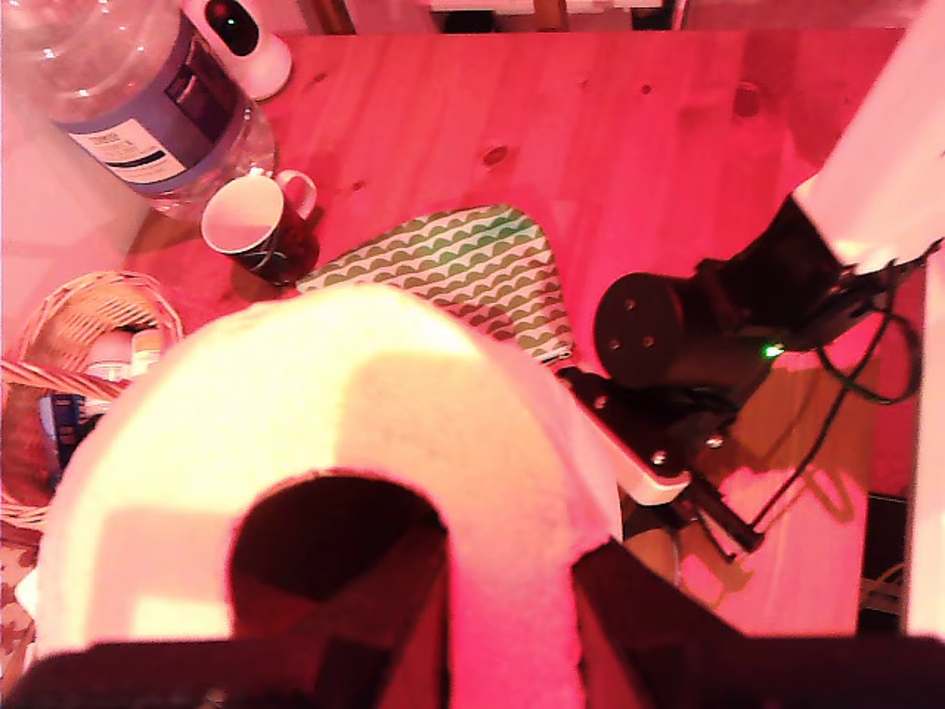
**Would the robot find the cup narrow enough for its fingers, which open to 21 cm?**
yep

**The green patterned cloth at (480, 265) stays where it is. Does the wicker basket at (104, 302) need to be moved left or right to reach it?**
right

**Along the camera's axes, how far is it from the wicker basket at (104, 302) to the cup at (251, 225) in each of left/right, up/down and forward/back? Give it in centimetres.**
right by 11.7, up by 7.4, forward by 3.2

